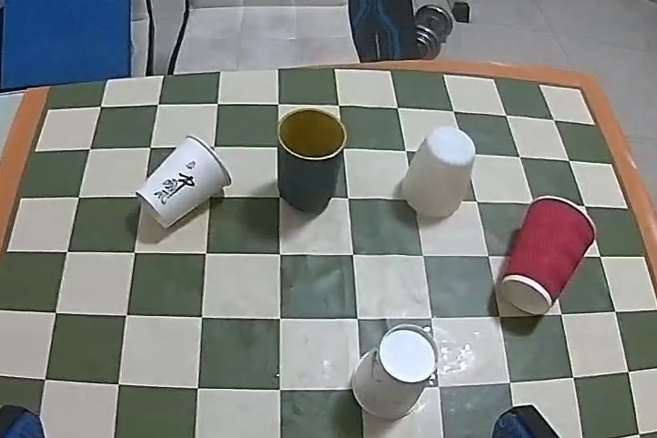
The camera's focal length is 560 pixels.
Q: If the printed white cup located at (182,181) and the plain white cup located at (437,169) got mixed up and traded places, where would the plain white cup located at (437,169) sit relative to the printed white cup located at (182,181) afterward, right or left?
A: left
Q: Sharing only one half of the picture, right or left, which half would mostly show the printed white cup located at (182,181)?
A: left
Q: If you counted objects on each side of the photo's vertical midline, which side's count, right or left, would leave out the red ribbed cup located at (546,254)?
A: left
